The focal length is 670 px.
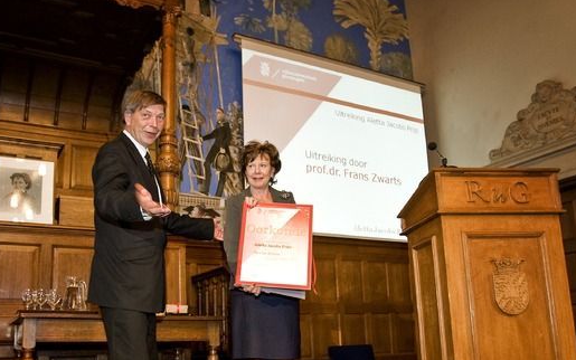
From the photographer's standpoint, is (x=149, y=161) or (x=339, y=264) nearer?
(x=149, y=161)

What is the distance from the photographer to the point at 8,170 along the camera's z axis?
18.0 ft

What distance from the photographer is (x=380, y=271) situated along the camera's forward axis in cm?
698

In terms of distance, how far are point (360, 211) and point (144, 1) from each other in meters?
3.21

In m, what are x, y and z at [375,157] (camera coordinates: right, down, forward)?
(0.96, -0.25, 7.34)

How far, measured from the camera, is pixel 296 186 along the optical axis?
6.68m

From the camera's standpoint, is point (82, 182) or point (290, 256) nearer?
point (290, 256)

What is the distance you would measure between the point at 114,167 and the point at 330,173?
460cm

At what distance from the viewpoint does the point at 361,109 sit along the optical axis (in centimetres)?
745

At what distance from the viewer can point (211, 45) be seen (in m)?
6.88

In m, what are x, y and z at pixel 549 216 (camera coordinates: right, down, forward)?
(1.10, 0.15, 2.79)

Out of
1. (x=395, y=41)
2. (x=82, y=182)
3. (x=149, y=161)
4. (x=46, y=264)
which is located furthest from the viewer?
(x=395, y=41)

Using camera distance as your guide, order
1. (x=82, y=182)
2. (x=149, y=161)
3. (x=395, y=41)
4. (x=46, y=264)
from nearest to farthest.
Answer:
(x=149, y=161) < (x=46, y=264) < (x=82, y=182) < (x=395, y=41)

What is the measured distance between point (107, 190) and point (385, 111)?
5541 mm

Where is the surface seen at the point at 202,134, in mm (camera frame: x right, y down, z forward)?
(-833, -444, 6537)

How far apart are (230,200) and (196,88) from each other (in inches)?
141

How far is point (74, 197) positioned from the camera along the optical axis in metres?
5.39

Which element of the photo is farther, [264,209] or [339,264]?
[339,264]

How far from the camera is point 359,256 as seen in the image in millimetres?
6886

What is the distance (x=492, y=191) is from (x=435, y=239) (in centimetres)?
31

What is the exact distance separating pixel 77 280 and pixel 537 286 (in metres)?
3.10

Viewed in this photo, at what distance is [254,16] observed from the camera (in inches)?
287

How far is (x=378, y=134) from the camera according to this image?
743 centimetres
